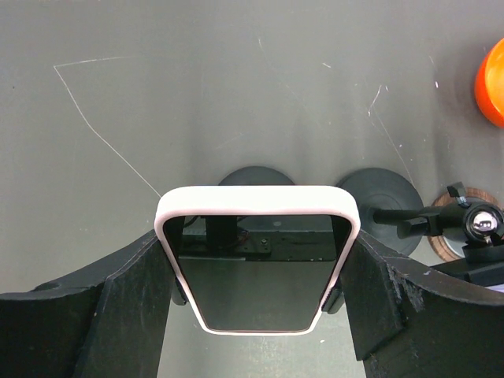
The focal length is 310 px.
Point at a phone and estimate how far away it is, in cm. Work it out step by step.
Pixel: (257, 253)
Endpoints: (169, 260), (344, 260)
Size in the image = 344 - 169 = 175 px
Actual size ≈ 7.2 cm
Distance = focal length · actual size / size in the image = 310 · 7.2 / 175 = 12.8 cm
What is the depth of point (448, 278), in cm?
7.7
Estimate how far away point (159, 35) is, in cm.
37.9
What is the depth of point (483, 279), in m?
0.174
